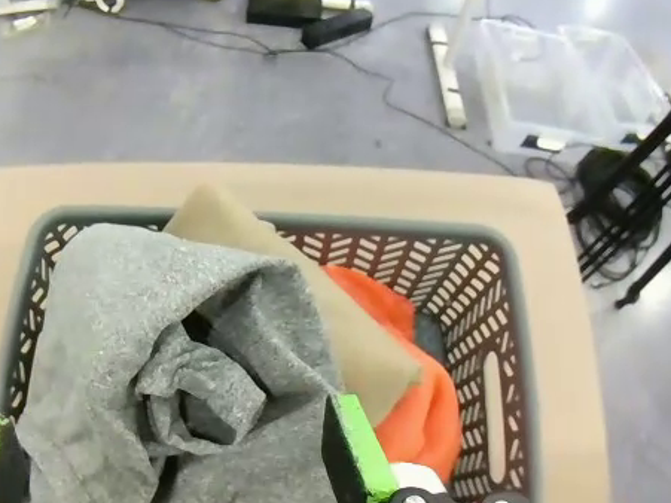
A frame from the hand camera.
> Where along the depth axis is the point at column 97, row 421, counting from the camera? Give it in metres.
about 0.191m
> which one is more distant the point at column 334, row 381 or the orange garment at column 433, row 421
the orange garment at column 433, row 421
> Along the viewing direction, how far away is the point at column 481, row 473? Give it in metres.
about 0.325m
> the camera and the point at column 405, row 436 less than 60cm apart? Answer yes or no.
yes
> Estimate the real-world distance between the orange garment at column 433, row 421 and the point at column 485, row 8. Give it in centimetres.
about 219.9cm
